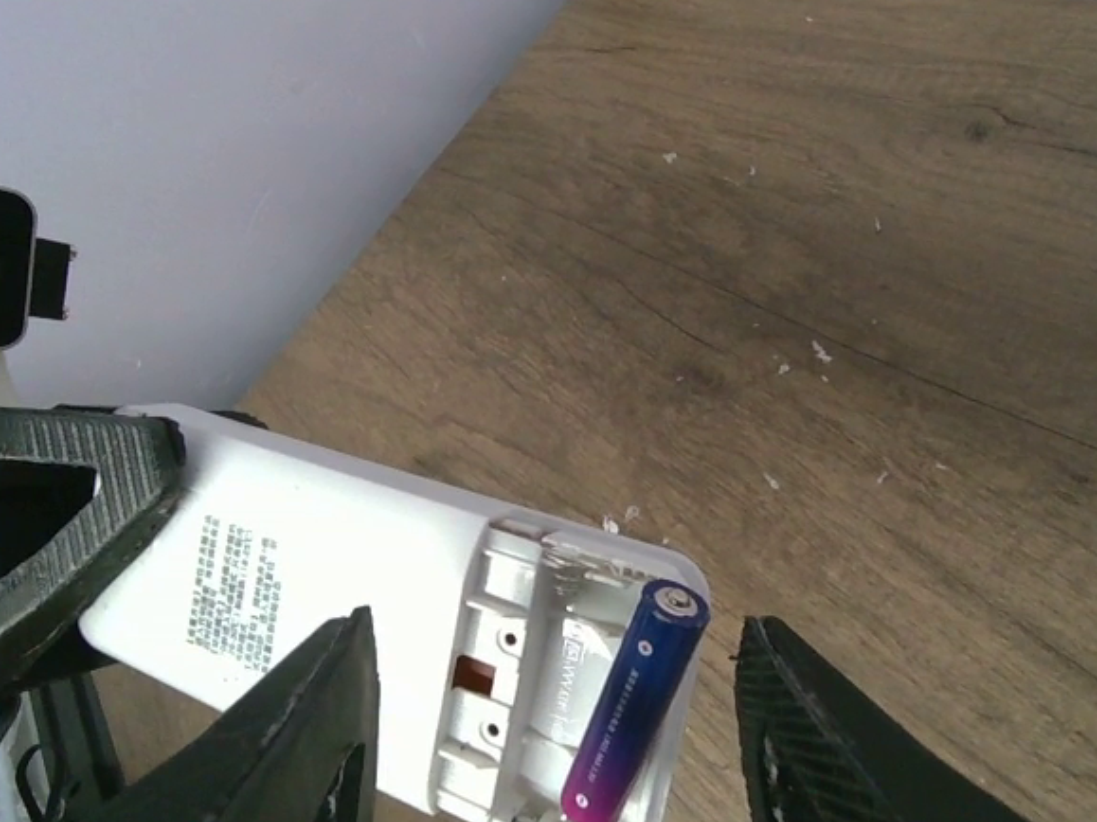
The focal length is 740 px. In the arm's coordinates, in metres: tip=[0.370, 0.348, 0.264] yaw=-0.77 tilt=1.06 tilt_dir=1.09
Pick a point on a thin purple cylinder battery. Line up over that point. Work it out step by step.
Thin purple cylinder battery: pixel (667, 624)
Spot straight below the gripper: (643, 687)
Offset right in the image ≈ 0.006 m
Offset up in the image ≈ 0.008 m
Image right, in the arm's axes = (cos(yaw), sin(yaw)) = (cos(-0.77), sin(-0.77)) = (0.718, -0.696)
Image up, in the arm's axes = (-sin(yaw), cos(yaw)) = (0.696, 0.718)
Move = offset right × image right + offset up × image up = 0.006 × (0.718, -0.696) + 0.008 × (0.696, 0.718) = (0.010, 0.002) m
New position = tip + move = (0.370, 0.348) + (0.010, 0.002) = (0.380, 0.350) m
Distance to move = √(0.010² + 0.002²) = 0.010 m
Already lined up (within 0.02 m)? 0.010 < 0.02, so yes
